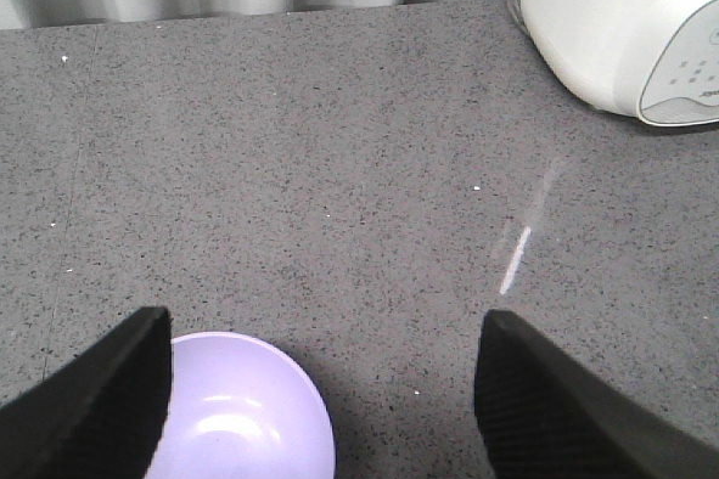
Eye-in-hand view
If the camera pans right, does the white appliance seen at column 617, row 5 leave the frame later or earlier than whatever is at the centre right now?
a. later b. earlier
a. later
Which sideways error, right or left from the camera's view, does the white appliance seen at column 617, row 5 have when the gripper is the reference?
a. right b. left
a. right
